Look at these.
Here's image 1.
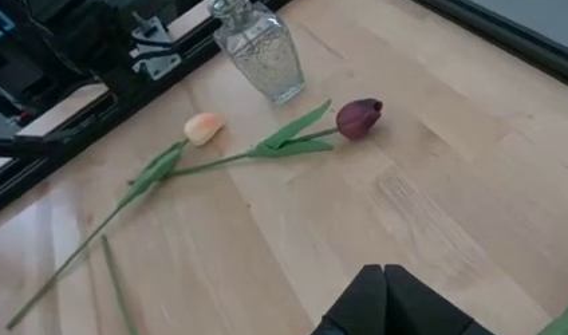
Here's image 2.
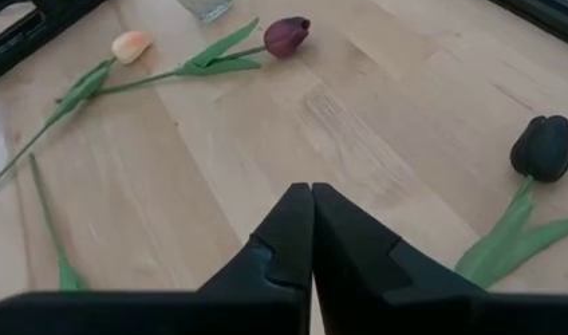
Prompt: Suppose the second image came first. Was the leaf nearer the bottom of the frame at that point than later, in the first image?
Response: no

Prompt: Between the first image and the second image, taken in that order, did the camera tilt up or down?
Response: down

